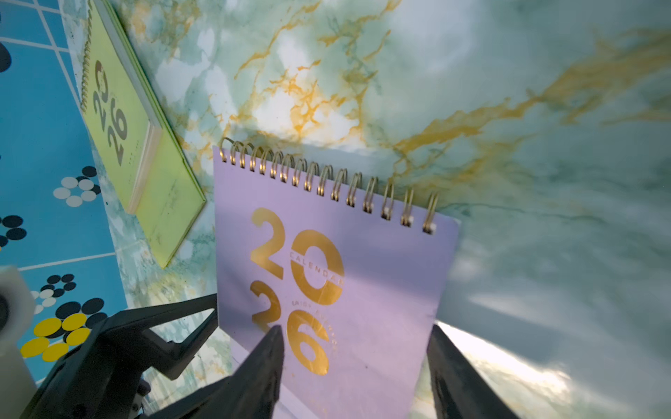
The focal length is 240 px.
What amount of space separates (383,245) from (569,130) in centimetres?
6.9

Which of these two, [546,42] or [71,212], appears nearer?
[546,42]

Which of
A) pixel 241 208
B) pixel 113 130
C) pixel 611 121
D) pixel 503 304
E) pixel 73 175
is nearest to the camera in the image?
pixel 611 121

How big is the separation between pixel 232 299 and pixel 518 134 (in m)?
0.191

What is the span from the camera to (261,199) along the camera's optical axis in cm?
13.4

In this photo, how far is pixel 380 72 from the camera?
9.8cm

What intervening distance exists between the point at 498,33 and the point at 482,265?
0.075 m

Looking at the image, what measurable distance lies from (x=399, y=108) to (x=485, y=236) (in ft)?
0.188

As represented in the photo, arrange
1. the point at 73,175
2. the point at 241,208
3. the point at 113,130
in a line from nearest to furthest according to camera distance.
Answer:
the point at 241,208 < the point at 113,130 < the point at 73,175

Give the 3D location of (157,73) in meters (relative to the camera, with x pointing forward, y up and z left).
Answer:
(0.200, 0.105, 0.164)

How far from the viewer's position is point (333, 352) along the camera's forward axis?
12.4 centimetres

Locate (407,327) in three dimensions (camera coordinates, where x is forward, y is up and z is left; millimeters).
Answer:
(99, -48, -25)

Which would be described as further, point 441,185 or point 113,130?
point 113,130

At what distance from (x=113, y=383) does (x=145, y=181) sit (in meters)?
0.172

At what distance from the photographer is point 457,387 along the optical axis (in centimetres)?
6.7

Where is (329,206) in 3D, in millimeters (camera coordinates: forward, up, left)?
(110, 0, 9)

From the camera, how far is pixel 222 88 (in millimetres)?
155

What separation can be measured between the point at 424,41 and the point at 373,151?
0.042 m

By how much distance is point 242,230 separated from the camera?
14.9 centimetres

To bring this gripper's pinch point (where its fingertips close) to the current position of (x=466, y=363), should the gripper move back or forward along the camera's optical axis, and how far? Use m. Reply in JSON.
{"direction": "back", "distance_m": 0.022}

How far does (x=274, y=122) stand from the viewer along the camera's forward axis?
0.440 ft

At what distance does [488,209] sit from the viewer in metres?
0.086

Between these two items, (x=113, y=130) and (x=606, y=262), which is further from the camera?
(x=113, y=130)

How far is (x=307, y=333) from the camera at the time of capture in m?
0.132

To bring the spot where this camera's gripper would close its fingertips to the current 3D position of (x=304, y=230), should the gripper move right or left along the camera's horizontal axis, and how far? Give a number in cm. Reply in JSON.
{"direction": "left", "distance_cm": 2.3}

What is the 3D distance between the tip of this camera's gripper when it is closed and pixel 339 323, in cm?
2.4

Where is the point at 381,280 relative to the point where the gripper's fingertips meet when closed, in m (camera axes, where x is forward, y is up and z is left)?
(0.006, 0.020, -0.014)
